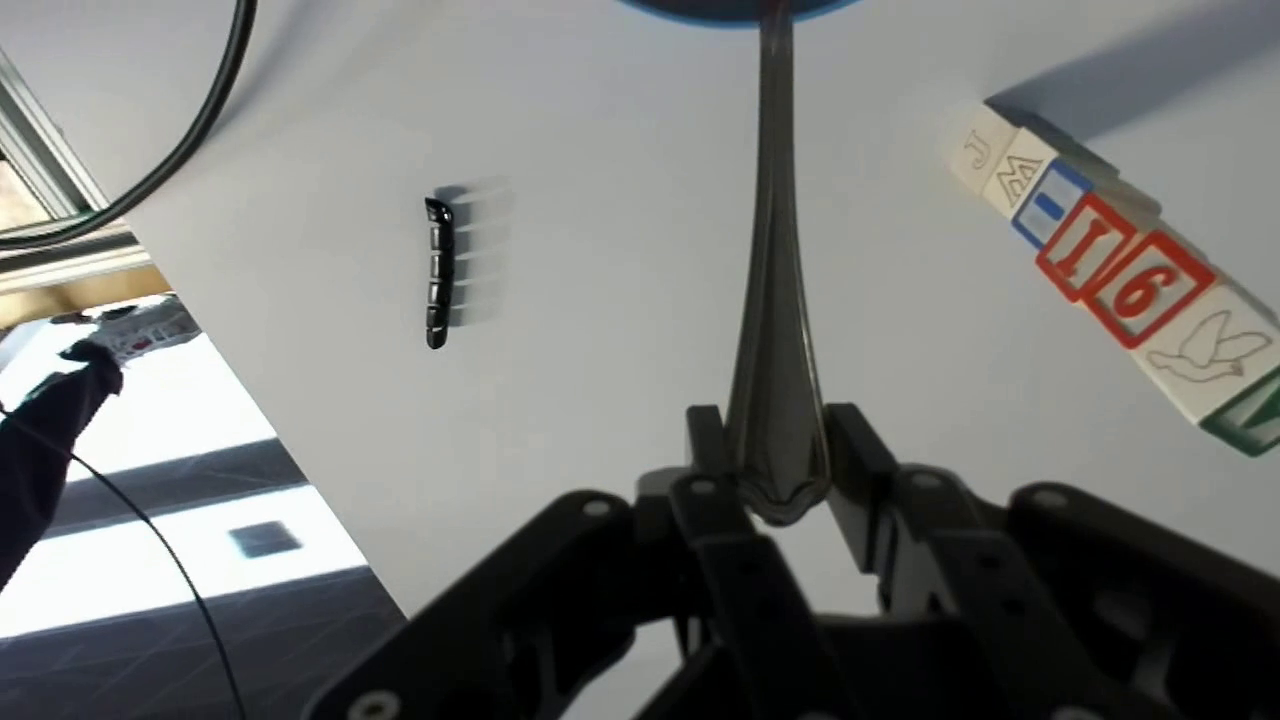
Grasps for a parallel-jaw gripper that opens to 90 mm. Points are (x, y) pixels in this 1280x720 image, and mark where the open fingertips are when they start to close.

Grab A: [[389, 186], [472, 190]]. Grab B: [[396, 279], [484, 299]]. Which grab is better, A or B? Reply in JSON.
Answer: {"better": "B", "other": "slips"}

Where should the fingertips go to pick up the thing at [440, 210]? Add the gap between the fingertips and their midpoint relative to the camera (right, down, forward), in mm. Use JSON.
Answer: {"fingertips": [[406, 270], [478, 276]], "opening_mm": 33, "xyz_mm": [-96, -43, 346]}

